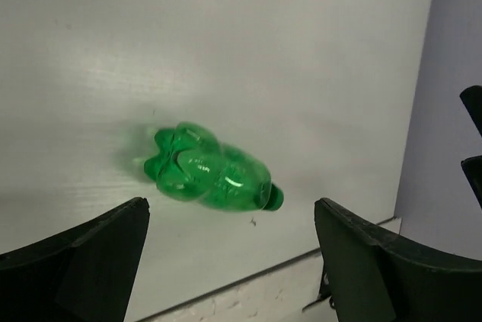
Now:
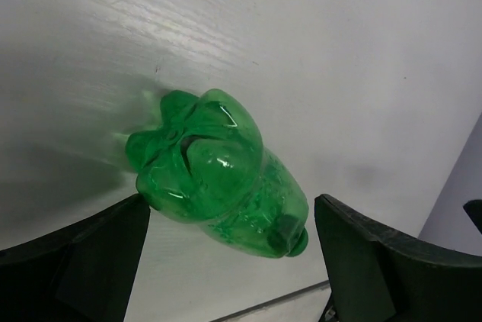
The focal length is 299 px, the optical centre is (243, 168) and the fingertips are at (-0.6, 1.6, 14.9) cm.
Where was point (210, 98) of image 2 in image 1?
[181, 128]
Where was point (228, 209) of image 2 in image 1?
[211, 183]
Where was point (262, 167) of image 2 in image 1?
[223, 155]
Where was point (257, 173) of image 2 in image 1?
[223, 162]
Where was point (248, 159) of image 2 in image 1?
[215, 155]
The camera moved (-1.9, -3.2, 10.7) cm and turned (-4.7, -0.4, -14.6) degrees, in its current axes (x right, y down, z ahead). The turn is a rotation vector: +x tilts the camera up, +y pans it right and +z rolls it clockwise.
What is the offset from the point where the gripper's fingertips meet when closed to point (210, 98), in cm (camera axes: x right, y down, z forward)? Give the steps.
Same point in image 1: (181, 128)
Lens distortion: small, but there's too little parallax to triangulate reliably
Depth by eye ≈ 13.2 cm
Right of the camera = (x - centre x) * depth / focal length = (210 - 243) * 13.2 / 299 = -1.5 cm
Down from the camera = (y - centre y) * depth / focal length = (98 - 168) * 13.2 / 299 = -3.1 cm
From the fingertips = (right, down, depth) - fingertips = (-1.5, -3.1, 13.2) - (-0.6, 1.6, 14.9) = (-0.9, -4.7, -1.7) cm
Would closing now pinch that exact spot? no
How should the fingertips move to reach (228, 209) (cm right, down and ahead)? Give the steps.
Same point in image 1: (211, 183)
Lens distortion: small
With the camera's turn undone = (211, 183) rotated by (4.7, 0.4, 14.6) degrees = (213, 150)
Shift in y = 150 - 209 = -59 px
Pixels from centre = 150 - 168 = -18 px
Depth = (focal length * move down - pixels from centre * move ahead) / shift = (299 * (-3.2) - (-18) * 10.7) / (-59) = (-956.8 - (-192.6)) / (-59) = -764.2 / (-59) = 13.0 cm
Right of the camera = (x - centre x) * depth / focal length = (228 - 243) * 13.0 / 299 = -0.7 cm
Down from the camera = (y - centre y) * depth / focal length = (209 - 168) * 13.0 / 299 = 1.8 cm
From the fingertips = (right, down, depth) - fingertips = (-0.7, 1.8, 13.0) - (-0.6, 1.6, 14.9) = (-0.1, 0.2, -1.9) cm
Would closing now pinch that exact spot? maybe
